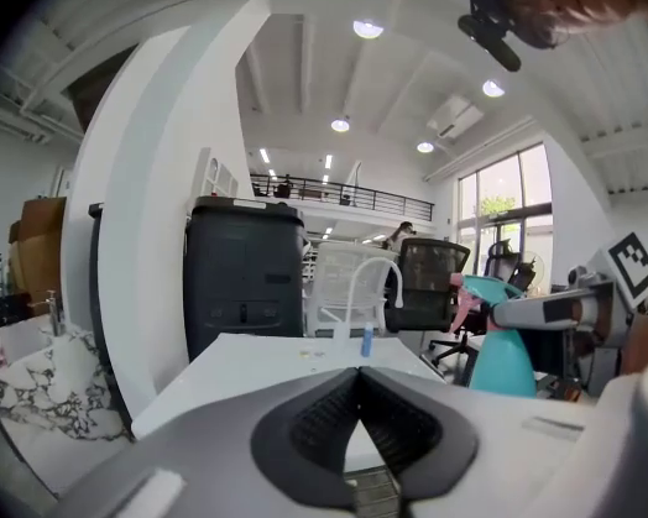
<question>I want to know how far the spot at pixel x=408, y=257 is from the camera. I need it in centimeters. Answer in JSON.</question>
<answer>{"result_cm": 100.6}</answer>
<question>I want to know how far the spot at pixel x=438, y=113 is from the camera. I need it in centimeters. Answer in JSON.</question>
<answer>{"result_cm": 376.5}</answer>
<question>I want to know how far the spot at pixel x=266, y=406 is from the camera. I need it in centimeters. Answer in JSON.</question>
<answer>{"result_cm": 6.0}</answer>
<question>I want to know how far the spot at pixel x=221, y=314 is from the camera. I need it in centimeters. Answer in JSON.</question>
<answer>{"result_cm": 74.3}</answer>
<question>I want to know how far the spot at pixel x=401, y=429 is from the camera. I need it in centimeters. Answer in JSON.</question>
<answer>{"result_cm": 5.9}</answer>
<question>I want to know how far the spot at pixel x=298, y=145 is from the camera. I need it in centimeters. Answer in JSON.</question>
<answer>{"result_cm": 557.5}</answer>
